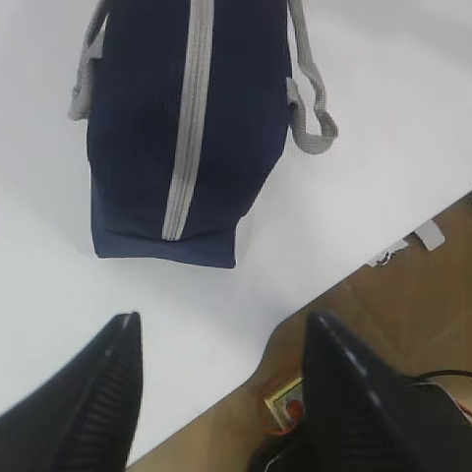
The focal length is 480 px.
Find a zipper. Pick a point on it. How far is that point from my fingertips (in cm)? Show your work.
Where the fingertips would meet: pixel (224, 346), depth ≈ 12.0 cm
Zipper: pixel (194, 92), depth ≈ 27.2 cm
Forward = object depth − fingertip depth = 27.2 − 12.0 = 15.2 cm
Right of the fingertips ≈ -1.4 cm
Down from the fingertips ≈ -10.3 cm
Straight-line distance = √(forward² + right² + down²) = √(15.2² + (-1.4)² + (-10.3)²) = 18.4 cm
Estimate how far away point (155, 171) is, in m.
0.30
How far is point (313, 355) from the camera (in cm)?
10.9
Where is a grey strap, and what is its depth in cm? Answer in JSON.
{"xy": [312, 143], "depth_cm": 38.4}
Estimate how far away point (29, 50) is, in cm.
58.5
